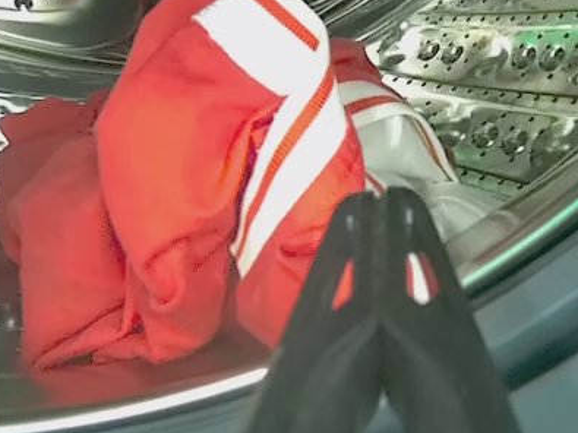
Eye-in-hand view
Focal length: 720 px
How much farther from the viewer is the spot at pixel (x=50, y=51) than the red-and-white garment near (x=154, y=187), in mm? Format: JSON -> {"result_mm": 267}
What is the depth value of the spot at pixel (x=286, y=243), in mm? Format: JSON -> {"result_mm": 158}
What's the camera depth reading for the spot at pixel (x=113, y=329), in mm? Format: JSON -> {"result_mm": 213}
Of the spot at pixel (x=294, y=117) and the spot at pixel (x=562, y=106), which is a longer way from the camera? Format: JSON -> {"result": "spot at pixel (x=562, y=106)"}
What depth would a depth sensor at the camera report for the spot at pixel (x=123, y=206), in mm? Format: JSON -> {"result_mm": 169}
